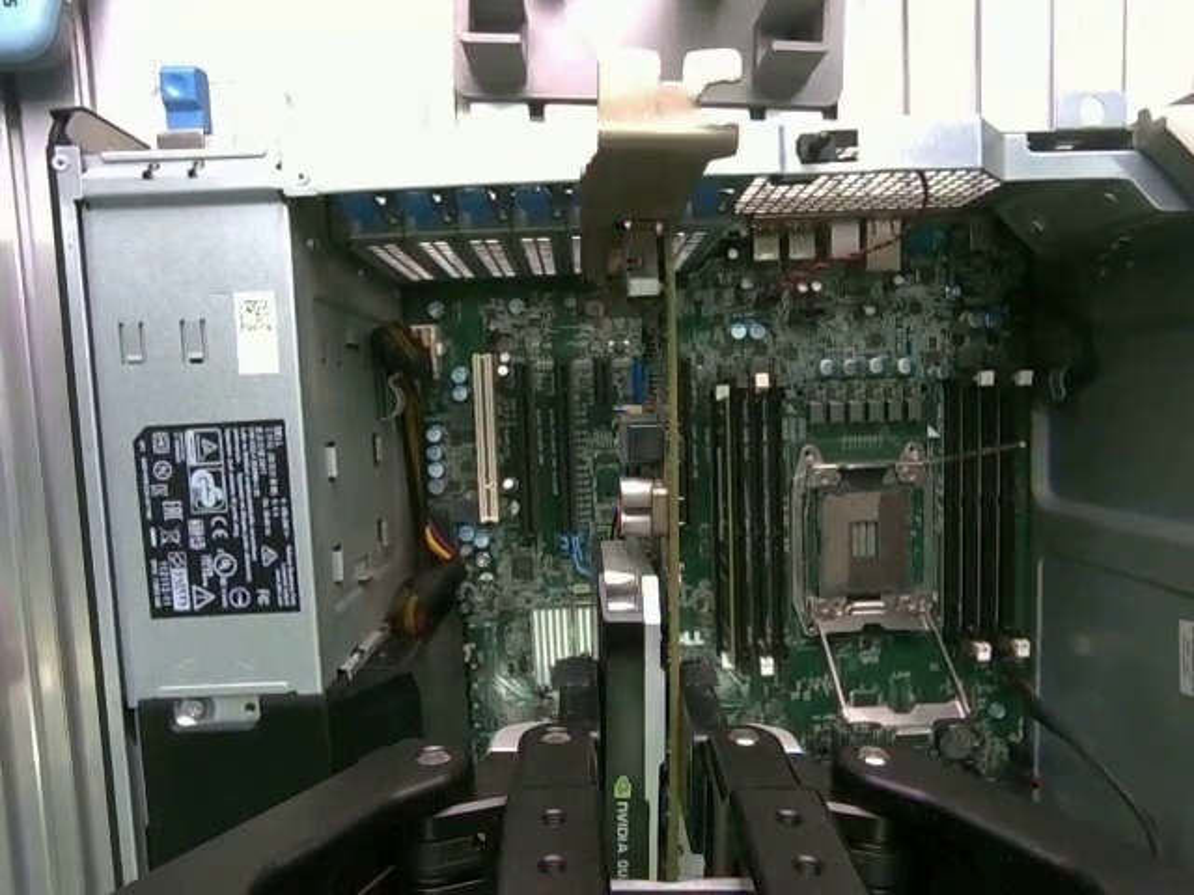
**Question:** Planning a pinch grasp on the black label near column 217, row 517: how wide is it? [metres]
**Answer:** Just about 0.050 metres.

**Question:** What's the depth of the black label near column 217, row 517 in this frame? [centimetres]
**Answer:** The depth is 24.0 centimetres.

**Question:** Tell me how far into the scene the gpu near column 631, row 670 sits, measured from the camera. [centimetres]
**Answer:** Its depth is about 13.1 centimetres.

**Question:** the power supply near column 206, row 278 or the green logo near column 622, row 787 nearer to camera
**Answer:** The green logo is closer.

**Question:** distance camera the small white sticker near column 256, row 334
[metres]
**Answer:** Its depth is about 0.236 metres.

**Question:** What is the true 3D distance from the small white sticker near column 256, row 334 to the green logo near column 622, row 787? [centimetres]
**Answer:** Best guess: 18.4 centimetres.

